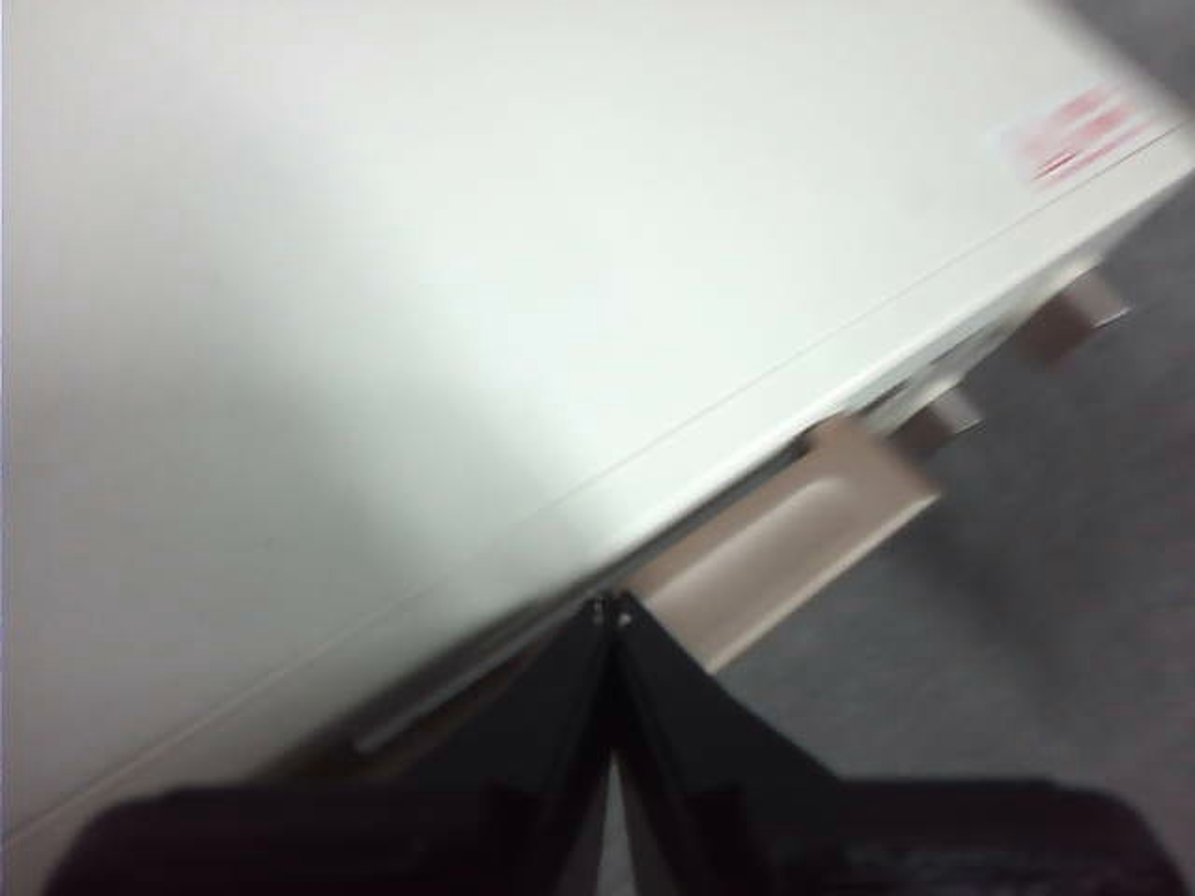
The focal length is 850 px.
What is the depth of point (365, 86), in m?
0.179
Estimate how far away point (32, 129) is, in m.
0.161
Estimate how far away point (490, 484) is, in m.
0.148
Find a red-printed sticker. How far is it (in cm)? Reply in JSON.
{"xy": [1091, 135], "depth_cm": 21.4}
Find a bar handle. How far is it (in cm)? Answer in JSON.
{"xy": [794, 540], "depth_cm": 16.6}
